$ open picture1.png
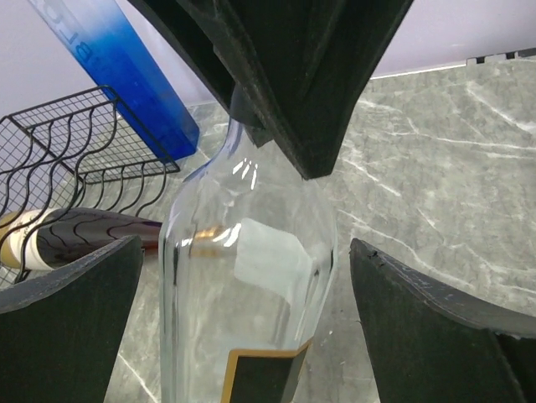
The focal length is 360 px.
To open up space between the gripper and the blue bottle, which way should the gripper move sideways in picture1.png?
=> Right.
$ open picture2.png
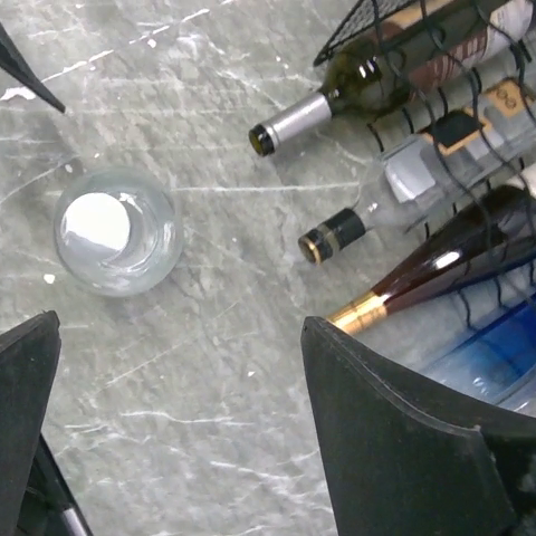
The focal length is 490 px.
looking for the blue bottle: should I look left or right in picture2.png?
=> Right.
